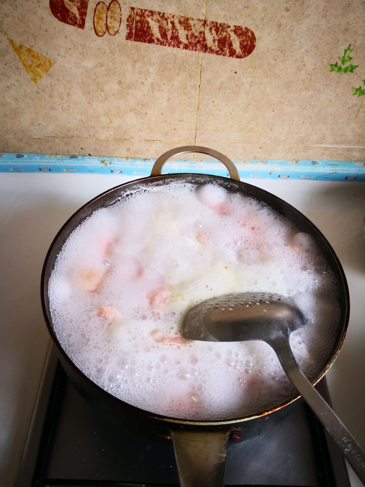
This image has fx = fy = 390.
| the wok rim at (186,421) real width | 29.7 cm |
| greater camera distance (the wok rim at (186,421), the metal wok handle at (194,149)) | the metal wok handle |
